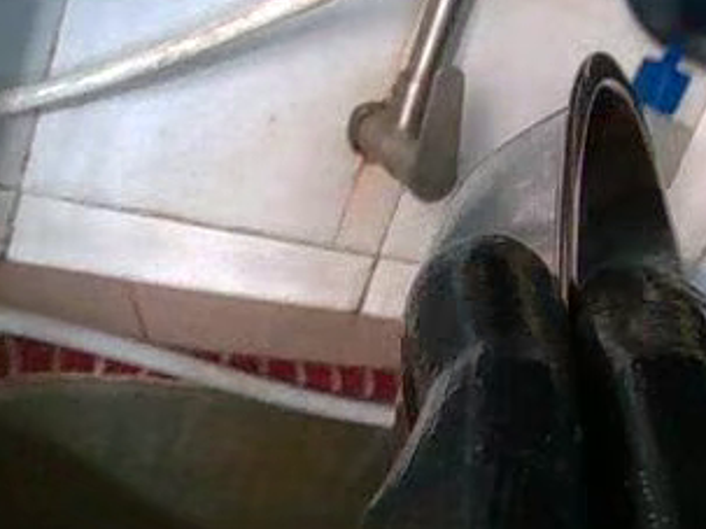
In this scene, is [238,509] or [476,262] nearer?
[476,262]

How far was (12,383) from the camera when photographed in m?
0.406

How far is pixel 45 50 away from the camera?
1.454ft

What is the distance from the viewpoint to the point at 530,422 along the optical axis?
0.064 meters

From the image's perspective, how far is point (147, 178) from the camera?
19.09 inches

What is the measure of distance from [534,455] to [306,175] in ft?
1.508

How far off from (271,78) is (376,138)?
6.0 centimetres

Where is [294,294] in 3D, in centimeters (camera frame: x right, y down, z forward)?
(-3.1, 1.8, 54.4)

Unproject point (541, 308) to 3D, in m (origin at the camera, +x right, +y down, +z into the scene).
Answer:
(0.017, 0.004, 0.083)

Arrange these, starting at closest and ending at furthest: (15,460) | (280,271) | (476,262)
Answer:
(476,262) < (15,460) < (280,271)

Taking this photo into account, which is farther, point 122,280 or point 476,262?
point 122,280

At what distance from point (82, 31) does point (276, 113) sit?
3.89 inches

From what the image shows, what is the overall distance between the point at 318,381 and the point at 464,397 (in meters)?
0.412

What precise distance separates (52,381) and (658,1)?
371 mm

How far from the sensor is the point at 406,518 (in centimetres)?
6.2

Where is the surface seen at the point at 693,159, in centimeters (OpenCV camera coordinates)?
(22.7, -7.0, 60.1)

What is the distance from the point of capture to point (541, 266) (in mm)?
93

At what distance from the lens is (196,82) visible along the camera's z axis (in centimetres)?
47.2

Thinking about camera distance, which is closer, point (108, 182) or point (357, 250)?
point (108, 182)

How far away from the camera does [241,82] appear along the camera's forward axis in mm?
480

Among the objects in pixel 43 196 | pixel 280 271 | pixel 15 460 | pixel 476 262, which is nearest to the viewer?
pixel 476 262

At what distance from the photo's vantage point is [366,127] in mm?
496

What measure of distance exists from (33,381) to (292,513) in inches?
6.07
